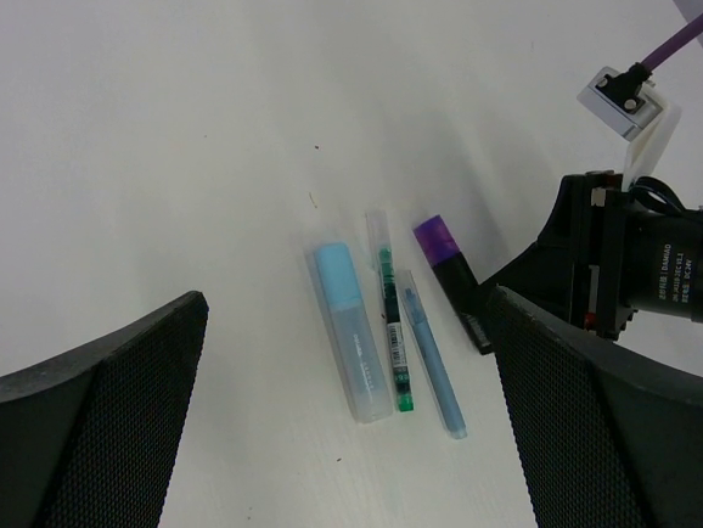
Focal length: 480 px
> Before I go further, how long is the purple cap (millimeters)? Roughly is fine. Answer in a sentence.
Measured along its longest side, the purple cap is about 32 mm.
> How far apart are the marker @ column 438, row 377 and the purple cap @ column 433, row 235 in real space, point to point (millimeters)? Roughly is fine. Answer in a sentence.
The estimated distance from the purple cap @ column 433, row 235 to the marker @ column 438, row 377 is 103 mm.
> Could you tell me whether the purple cap would fit into a gap 34 mm wide? Write 1 for yes and 0 for no.
1
